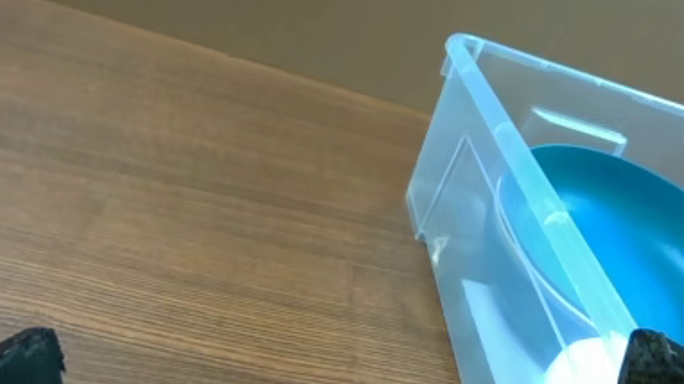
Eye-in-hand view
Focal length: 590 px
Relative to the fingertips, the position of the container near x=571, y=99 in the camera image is higher.
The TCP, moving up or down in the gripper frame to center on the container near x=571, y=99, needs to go 9.7 cm down.
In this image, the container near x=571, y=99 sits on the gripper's right.
